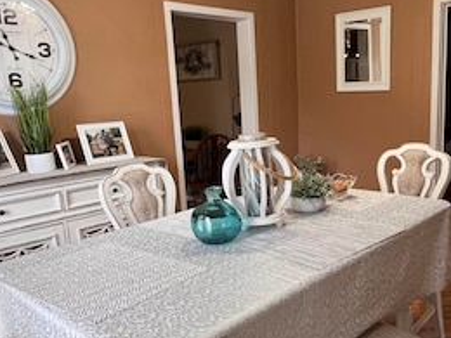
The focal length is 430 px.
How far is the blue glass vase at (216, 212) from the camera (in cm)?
143.7
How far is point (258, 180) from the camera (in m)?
1.56
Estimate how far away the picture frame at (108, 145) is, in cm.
267.2
